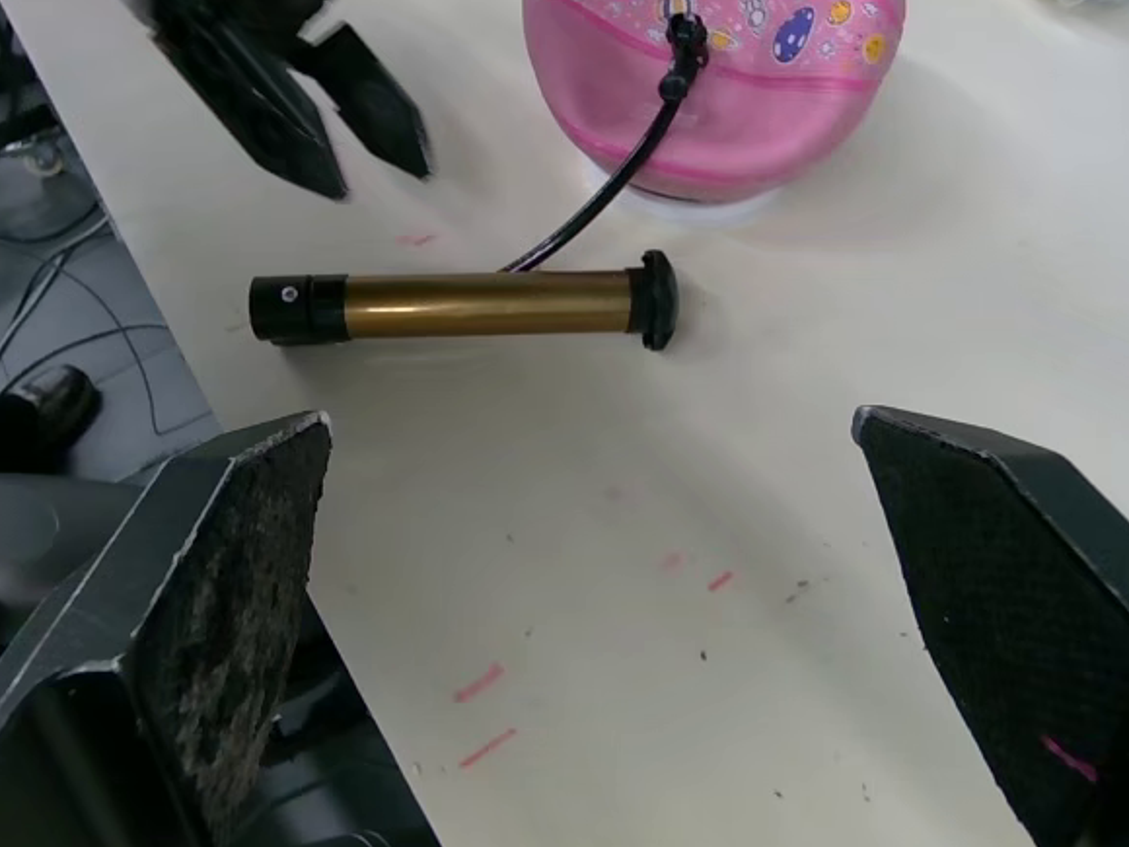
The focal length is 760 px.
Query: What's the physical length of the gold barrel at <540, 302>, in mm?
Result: about 127 millimetres
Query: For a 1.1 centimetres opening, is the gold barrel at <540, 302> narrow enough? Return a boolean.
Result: false
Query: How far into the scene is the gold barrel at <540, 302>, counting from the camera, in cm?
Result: about 33.9 centimetres
